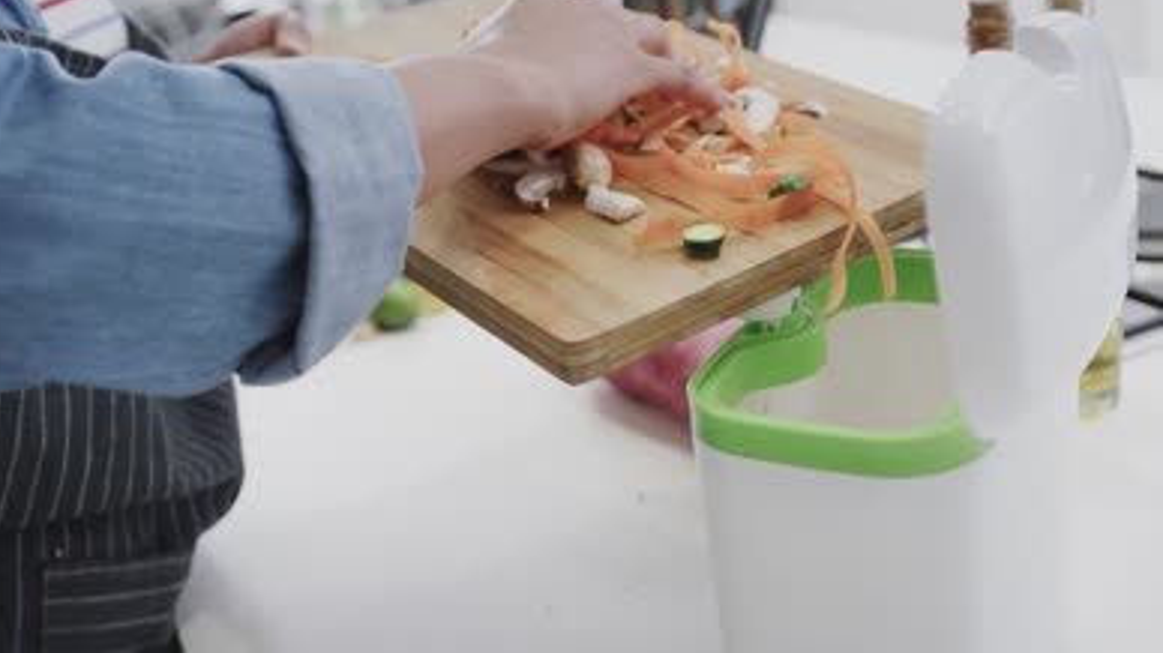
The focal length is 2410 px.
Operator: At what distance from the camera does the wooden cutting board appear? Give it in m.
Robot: 1.30 metres.
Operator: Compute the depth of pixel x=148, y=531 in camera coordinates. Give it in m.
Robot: 1.44 metres.
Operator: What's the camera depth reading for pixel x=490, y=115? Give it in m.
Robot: 1.24 metres.
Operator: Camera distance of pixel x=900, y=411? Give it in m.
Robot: 1.39 metres.
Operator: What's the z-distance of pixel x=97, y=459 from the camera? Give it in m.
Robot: 1.37 metres.
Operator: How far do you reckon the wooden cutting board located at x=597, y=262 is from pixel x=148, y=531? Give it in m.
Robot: 0.34 metres.
